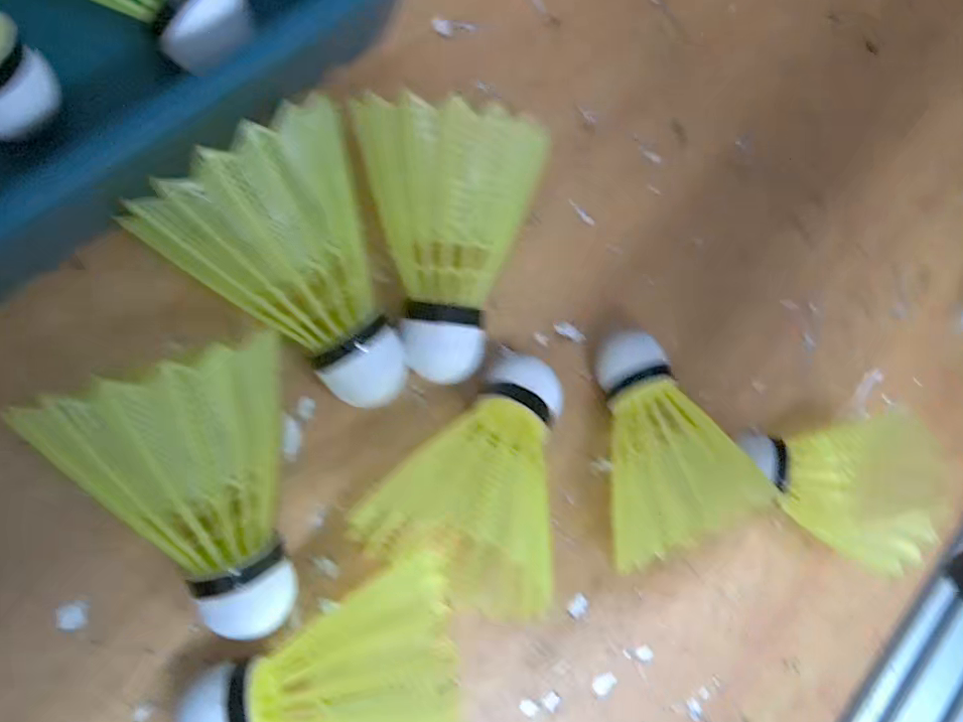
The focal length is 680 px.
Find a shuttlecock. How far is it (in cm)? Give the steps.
Pixel: (169, 445)
Endpoints: (140, 380), (216, 632)
Apparent size = √((216 - 140)² + (632 - 380)²) = 263 px
True size ≈ 7.1 cm
Depth = focal length · true size / apparent size = 680 · 7.1 / 263 = 18.4 cm
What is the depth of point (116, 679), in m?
0.194
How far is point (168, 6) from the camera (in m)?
0.190
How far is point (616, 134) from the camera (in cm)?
28.0
